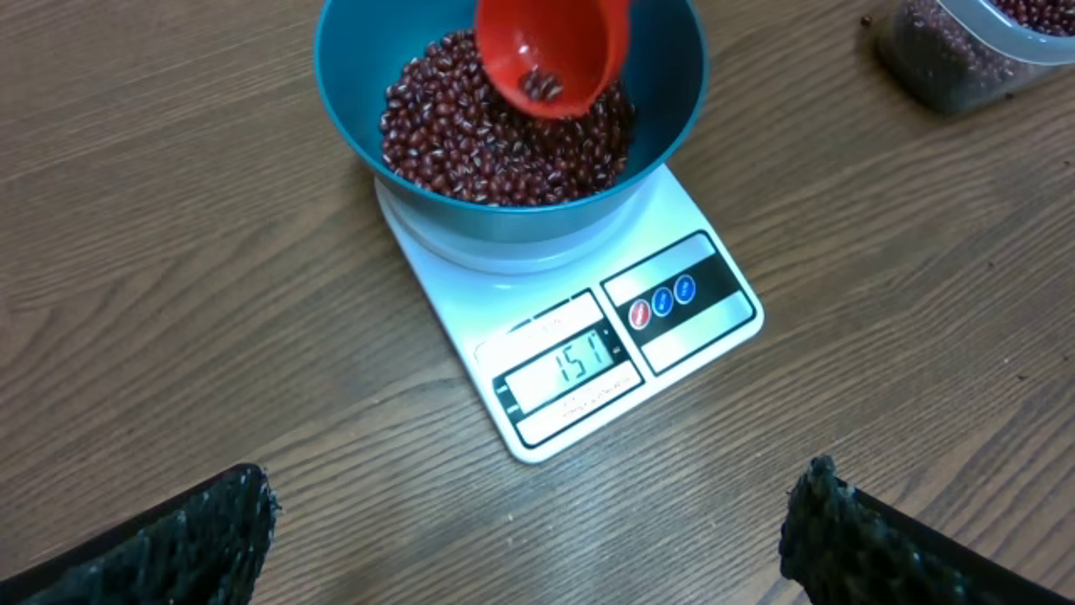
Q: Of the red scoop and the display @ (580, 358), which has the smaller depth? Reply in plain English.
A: When the red scoop and the display @ (580, 358) are compared by distance to the camera, the closer is the red scoop.
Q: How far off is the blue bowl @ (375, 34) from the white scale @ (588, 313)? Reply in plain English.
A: Measured in 3D, the distance from the white scale @ (588, 313) to the blue bowl @ (375, 34) is 6.7 inches.
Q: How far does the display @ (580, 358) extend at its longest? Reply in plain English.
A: The length of the display @ (580, 358) is about 2.0 inches.
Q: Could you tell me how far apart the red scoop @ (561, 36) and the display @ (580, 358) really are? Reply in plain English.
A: The 3D distance between the red scoop @ (561, 36) and the display @ (580, 358) comes to 5.7 inches.
